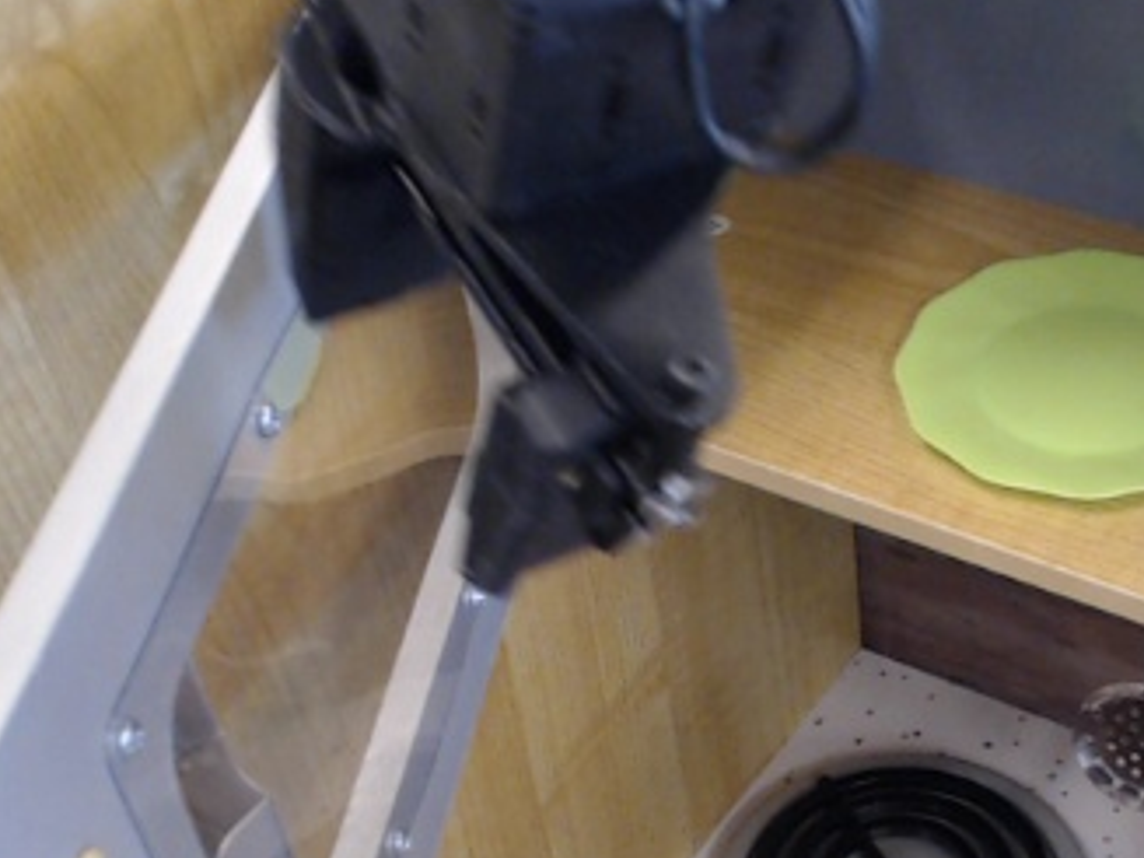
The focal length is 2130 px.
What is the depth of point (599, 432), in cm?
27.6
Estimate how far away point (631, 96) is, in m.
0.264
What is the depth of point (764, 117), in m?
0.284
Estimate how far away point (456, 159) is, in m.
0.269
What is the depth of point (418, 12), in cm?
26.2
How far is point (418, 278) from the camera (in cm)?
34.1
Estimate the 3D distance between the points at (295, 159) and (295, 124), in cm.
0.7
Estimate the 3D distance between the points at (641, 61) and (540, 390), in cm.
4.4
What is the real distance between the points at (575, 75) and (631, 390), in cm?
3.8
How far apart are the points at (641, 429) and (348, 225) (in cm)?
7.0
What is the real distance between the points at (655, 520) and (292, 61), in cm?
8.5
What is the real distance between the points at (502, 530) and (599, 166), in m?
0.054
